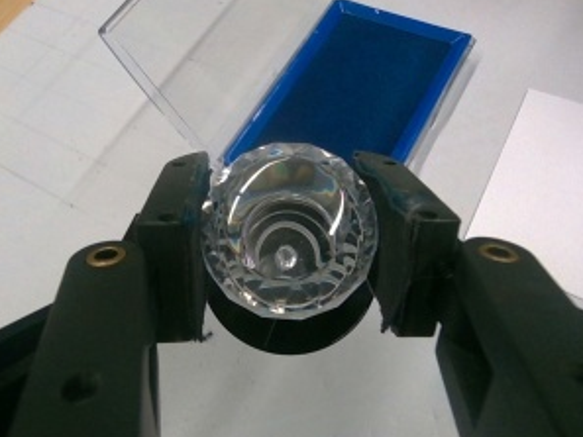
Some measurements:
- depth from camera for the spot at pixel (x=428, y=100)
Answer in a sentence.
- The spot at pixel (x=428, y=100) lies at roughly 8.9 inches from the camera.
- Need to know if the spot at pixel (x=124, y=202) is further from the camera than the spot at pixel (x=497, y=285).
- Yes
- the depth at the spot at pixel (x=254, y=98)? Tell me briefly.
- The depth of the spot at pixel (x=254, y=98) is 10.0 inches.
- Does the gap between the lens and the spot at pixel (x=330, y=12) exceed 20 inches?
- No
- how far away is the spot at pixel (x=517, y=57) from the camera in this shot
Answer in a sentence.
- From the viewpoint of this photo, the spot at pixel (x=517, y=57) is 9.9 inches away.
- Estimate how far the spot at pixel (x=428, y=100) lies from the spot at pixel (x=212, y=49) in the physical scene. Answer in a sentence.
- The actual distance between the spot at pixel (x=212, y=49) and the spot at pixel (x=428, y=100) is close to 5.5 inches.
